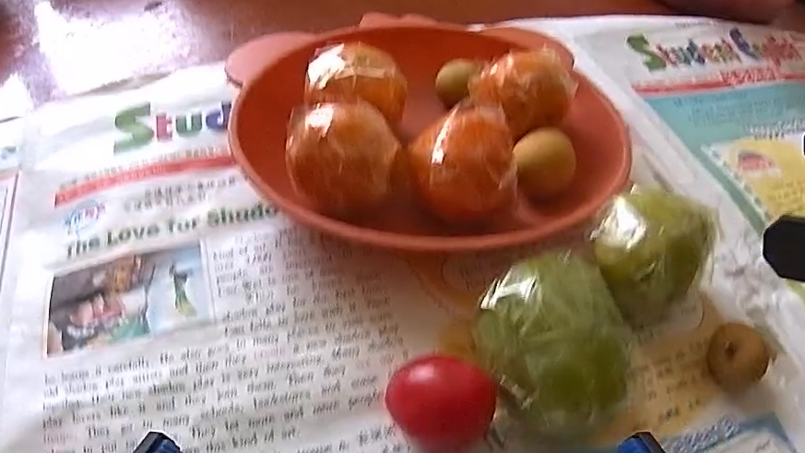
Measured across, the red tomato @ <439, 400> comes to 28 millimetres.
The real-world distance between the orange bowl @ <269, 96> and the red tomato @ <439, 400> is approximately 141 millimetres.
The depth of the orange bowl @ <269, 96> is 215 millimetres.
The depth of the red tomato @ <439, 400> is 147 millimetres.
